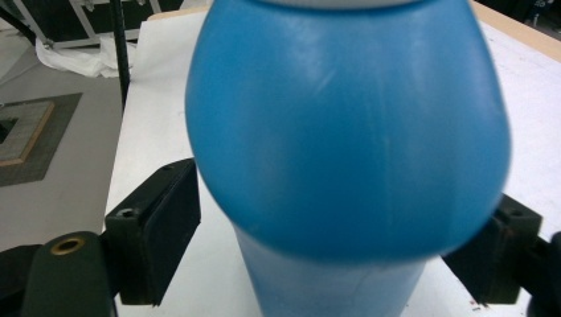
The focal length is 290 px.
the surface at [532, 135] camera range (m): 0.258
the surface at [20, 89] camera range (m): 1.594
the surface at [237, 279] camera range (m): 0.182
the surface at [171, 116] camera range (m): 0.299
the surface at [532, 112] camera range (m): 0.279
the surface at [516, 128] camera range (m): 0.265
